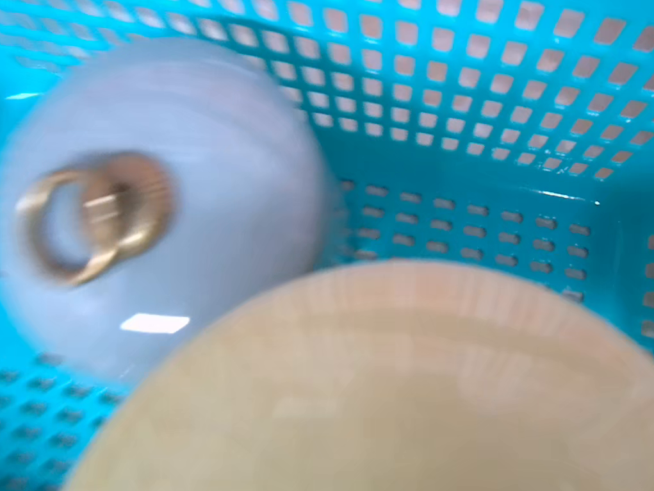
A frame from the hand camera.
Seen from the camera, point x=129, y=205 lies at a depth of 10 centimeters.
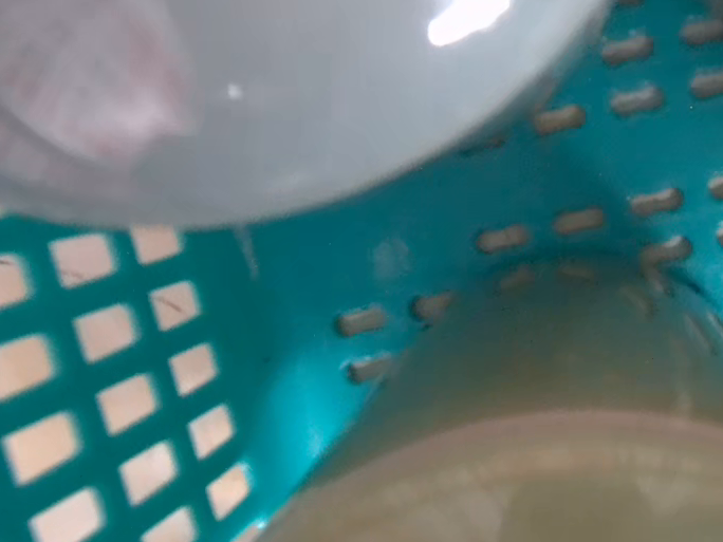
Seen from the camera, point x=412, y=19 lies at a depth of 5 centimeters.
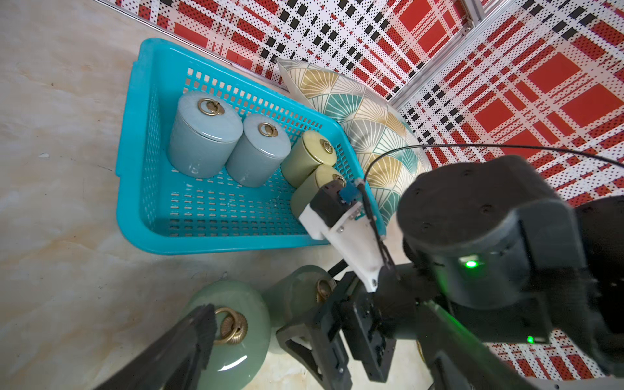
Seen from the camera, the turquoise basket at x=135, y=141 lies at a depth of 19 centimeters.
